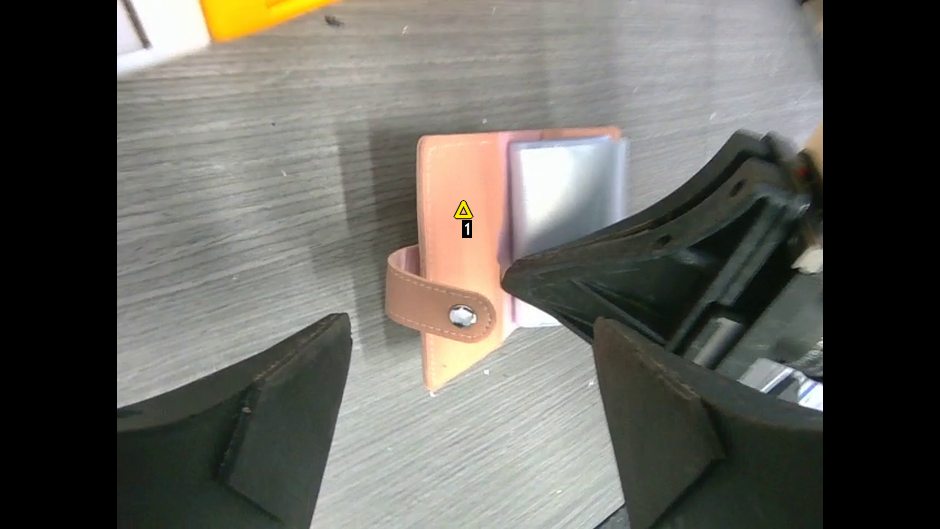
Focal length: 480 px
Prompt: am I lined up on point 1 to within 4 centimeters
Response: Yes

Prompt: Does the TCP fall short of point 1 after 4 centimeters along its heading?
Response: Yes

